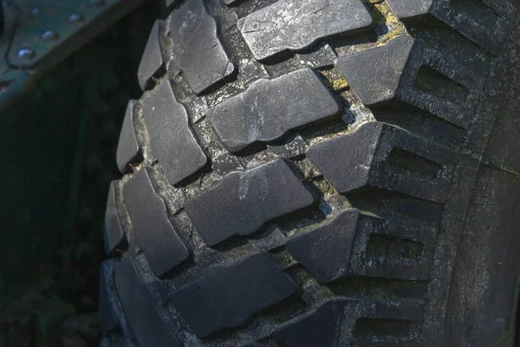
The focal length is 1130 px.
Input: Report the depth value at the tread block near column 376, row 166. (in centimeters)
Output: 81.1
